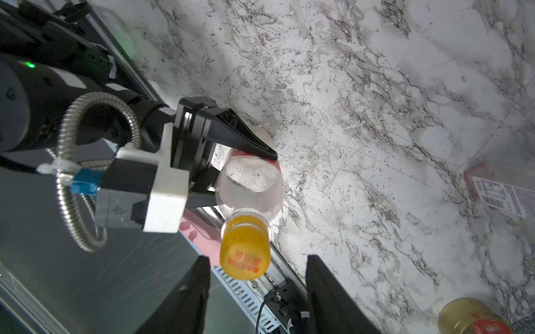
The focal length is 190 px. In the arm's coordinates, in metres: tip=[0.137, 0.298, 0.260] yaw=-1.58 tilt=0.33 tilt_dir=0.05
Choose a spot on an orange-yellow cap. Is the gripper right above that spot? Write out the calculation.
Orange-yellow cap: pixel (245, 254)
Spot straight below the gripper: (262, 263)
Offset right in the picture ≈ -0.008 m
Offset up in the picture ≈ 0.006 m
Picture right, in the arm's axes = (cos(yaw), sin(yaw)) = (cos(-1.58), sin(-1.58)) = (-0.009, -1.000)
Picture up, in the arm's axes = (-sin(yaw), cos(yaw)) = (1.000, -0.009)
Move = offset right × picture right + offset up × picture up = -0.008 × (-0.009, -1.000) + 0.006 × (1.000, -0.009) = (0.006, 0.008) m
Target = tip + move = (0.137, 0.298) + (0.006, 0.008) = (0.143, 0.306) m
Length of the move = √(0.006² + 0.008²) = 0.010 m
Lined up (within 0.02 m)? 0.010 < 0.02, so yes
